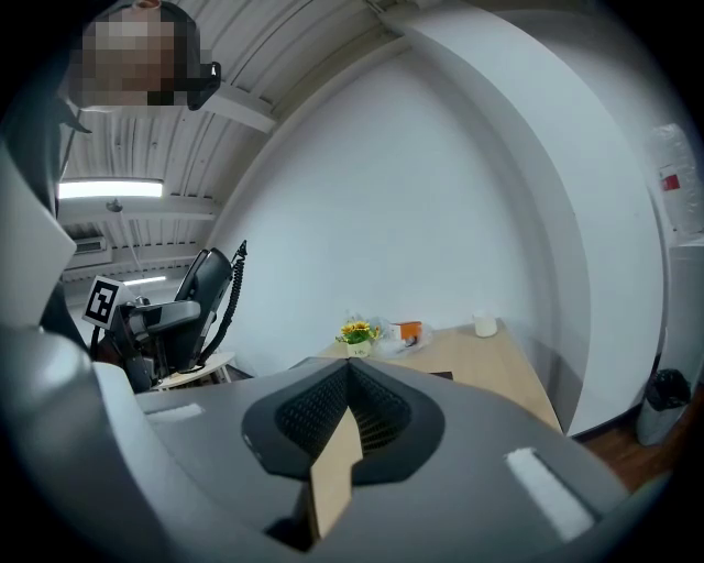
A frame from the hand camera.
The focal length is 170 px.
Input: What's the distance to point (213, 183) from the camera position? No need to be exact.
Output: 165 centimeters.
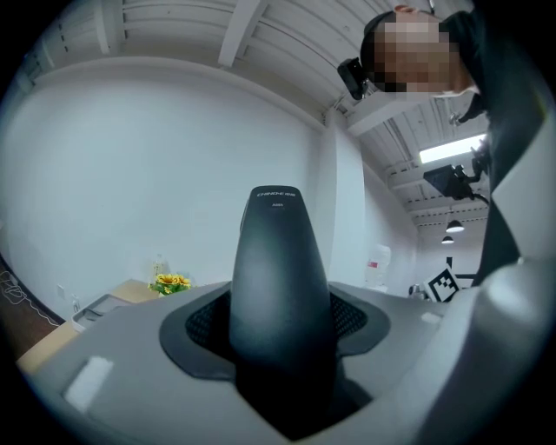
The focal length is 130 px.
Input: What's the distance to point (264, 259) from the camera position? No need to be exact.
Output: 9 centimeters.
